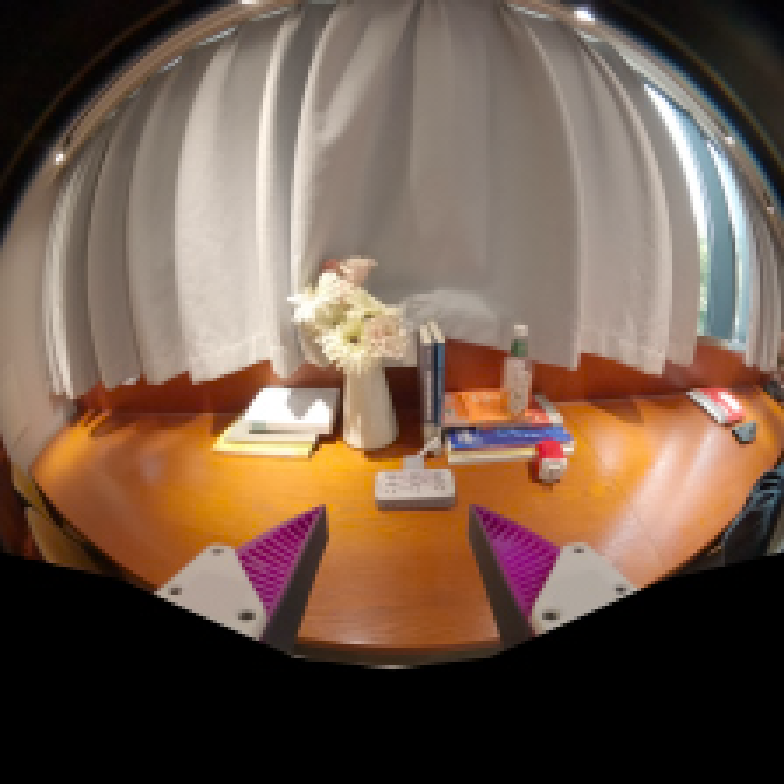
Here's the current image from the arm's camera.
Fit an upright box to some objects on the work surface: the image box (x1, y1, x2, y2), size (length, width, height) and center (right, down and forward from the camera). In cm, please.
white power strip: [374, 469, 455, 511], [13.7, 6.5, 3.5], [4.0, 17.8, 52.1] cm

